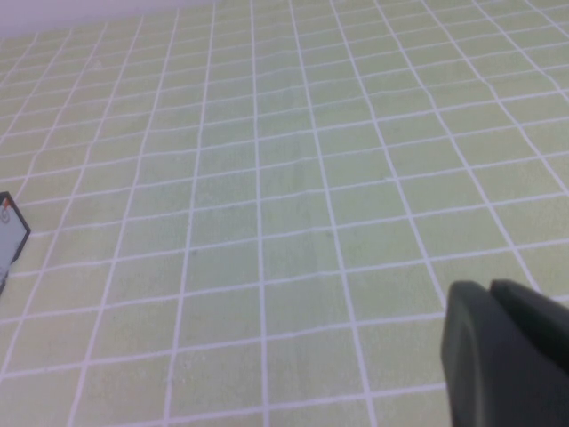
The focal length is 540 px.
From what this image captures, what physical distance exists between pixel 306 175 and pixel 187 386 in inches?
6.97

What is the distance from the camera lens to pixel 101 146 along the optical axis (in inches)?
18.83

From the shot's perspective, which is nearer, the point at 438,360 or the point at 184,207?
the point at 438,360

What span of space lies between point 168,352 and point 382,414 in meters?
0.120

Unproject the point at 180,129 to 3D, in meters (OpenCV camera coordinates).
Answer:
(-0.091, -0.085, 0.479)

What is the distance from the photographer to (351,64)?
1.733 ft

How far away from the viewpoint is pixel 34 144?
50.0 cm

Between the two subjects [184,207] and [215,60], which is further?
[215,60]

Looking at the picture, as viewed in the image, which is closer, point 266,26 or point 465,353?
point 465,353

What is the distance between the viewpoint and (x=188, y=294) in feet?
1.084

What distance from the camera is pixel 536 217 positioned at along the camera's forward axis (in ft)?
1.053

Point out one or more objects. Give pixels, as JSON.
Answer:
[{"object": "case", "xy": [10, 235]}]

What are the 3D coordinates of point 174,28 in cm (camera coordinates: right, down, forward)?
(-13.4, -24.4, 67.5)

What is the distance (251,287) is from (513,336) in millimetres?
243

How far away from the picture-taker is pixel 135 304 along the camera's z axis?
0.329 metres

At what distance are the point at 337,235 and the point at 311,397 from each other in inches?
4.23

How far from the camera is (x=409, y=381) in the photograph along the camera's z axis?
0.264 meters

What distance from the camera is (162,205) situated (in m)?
0.392
